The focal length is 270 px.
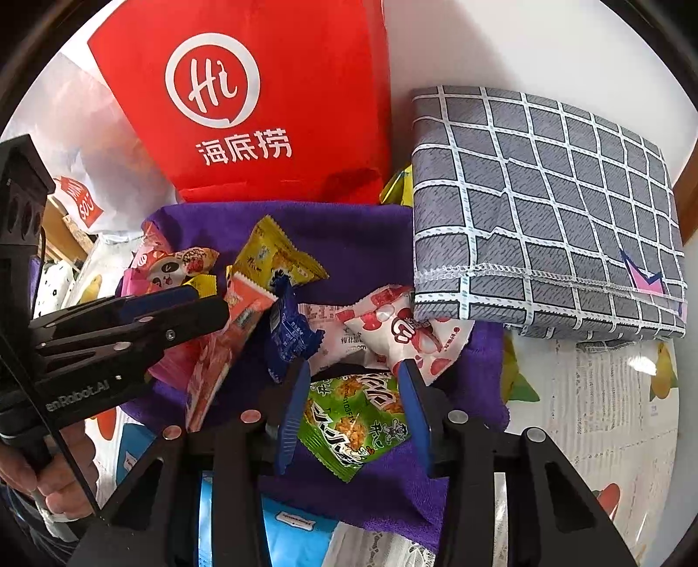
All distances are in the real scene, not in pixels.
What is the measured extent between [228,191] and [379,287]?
17.3 centimetres

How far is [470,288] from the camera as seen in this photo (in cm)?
14.2

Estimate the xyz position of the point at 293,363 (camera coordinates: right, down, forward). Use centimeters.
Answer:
(-2.6, 2.8, 10.9)

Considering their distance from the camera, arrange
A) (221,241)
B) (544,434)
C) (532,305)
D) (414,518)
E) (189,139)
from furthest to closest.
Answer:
(221,241) > (189,139) > (532,305) > (414,518) > (544,434)

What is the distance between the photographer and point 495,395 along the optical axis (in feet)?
0.42

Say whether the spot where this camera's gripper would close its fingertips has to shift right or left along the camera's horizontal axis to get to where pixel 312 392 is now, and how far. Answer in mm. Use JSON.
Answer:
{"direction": "left", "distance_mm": 24}

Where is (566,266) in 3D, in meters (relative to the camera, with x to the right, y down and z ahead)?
(0.143, -0.020, 0.139)

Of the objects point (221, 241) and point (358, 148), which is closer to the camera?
point (358, 148)

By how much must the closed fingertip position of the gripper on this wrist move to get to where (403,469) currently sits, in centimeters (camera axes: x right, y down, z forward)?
(2.8, 6.7, 0.6)

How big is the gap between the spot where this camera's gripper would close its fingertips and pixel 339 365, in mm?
40

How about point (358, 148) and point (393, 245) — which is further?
point (393, 245)

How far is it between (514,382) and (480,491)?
13.9 centimetres

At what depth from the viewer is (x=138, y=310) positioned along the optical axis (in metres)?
0.12

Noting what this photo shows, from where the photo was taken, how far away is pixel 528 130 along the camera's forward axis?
6.83 inches

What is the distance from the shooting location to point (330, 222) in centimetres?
21.2

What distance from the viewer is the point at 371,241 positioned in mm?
209

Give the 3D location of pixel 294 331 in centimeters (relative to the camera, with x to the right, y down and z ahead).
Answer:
(-3.5, 2.0, 15.3)

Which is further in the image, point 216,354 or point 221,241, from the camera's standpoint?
point 221,241

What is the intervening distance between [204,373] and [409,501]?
0.480 ft

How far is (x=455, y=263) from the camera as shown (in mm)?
147

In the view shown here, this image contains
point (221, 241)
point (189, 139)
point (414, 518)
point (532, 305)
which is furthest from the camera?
point (221, 241)

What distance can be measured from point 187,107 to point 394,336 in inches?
8.89

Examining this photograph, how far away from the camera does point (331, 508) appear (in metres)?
0.11

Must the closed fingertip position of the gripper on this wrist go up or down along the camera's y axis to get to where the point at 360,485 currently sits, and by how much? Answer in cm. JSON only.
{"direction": "down", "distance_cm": 8.0}

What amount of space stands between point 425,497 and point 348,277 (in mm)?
163

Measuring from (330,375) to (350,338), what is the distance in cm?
2.9

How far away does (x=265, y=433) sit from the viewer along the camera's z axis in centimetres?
7.1
